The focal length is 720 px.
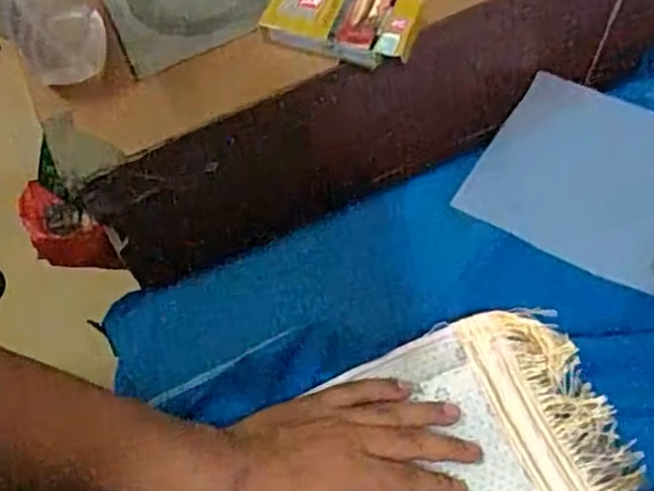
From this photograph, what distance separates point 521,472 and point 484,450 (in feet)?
0.088

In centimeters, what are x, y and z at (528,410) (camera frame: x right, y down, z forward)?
(13.5, 11.1, 49.3)

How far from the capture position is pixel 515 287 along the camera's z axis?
0.537 meters

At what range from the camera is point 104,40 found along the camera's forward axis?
0.520 m

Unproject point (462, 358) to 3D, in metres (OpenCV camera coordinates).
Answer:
(0.093, 0.078, 0.501)

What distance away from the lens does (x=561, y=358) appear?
0.496 meters

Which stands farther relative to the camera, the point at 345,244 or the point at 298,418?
the point at 345,244

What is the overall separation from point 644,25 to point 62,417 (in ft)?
1.896

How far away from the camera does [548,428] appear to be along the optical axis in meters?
0.489

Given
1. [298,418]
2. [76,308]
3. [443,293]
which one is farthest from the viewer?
[76,308]

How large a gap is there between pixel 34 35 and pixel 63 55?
22mm

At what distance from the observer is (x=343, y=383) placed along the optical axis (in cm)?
50.2

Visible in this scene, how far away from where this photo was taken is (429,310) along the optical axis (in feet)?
1.721

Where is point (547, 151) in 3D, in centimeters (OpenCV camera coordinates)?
(17.9, -7.6, 59.3)

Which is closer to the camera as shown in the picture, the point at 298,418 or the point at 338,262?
the point at 298,418

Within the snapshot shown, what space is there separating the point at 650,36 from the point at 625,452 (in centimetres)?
38.3

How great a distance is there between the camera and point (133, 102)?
1.646 feet

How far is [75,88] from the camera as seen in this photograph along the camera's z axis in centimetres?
50.4

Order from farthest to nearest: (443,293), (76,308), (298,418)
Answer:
1. (76,308)
2. (443,293)
3. (298,418)

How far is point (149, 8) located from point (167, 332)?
0.831 ft

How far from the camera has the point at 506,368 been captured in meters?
0.496

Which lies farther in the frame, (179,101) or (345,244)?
(345,244)

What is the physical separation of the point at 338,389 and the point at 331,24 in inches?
9.82
